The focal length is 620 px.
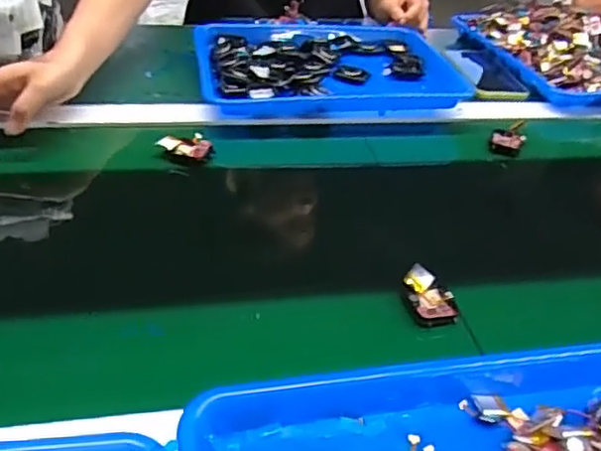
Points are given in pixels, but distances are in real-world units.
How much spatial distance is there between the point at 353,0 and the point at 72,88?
24.11 inches

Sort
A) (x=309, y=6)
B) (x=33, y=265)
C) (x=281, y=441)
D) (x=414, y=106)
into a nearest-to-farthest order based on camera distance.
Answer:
(x=281, y=441) → (x=414, y=106) → (x=309, y=6) → (x=33, y=265)

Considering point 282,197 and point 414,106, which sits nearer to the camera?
point 414,106

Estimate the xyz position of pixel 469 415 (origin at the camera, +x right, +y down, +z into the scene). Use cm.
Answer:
(11.3, 12.7, 41.6)

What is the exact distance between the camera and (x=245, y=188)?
124.4cm

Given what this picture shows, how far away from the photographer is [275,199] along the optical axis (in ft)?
4.035

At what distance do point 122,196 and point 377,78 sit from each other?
666mm

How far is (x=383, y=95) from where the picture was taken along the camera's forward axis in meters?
0.769

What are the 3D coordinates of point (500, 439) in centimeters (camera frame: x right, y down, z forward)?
(12.9, 13.8, 40.3)

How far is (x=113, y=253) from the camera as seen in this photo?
1.262 m

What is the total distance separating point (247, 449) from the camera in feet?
1.256

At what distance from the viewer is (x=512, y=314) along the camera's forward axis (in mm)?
1246

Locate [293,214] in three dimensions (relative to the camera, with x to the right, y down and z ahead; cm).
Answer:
(-1.4, -2.1, 114.3)

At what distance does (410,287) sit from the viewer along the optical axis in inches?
20.10

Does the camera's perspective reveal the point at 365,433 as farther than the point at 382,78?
No

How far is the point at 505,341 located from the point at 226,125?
795 mm

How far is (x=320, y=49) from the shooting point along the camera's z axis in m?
0.834

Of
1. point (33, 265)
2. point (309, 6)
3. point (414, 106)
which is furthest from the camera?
point (33, 265)

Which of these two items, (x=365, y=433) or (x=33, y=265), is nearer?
(x=365, y=433)

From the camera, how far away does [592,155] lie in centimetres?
129.1

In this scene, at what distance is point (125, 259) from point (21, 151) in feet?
2.117

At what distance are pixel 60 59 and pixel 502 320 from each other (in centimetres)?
96.4

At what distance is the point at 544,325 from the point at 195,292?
27.91 inches
